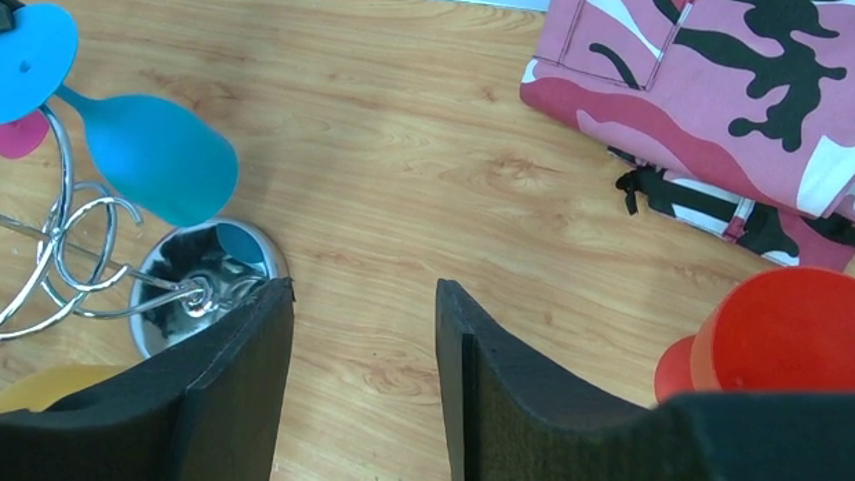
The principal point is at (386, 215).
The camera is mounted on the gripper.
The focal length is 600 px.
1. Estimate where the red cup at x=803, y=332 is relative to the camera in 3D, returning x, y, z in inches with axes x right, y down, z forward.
(7.2, 2.0, 10.1)
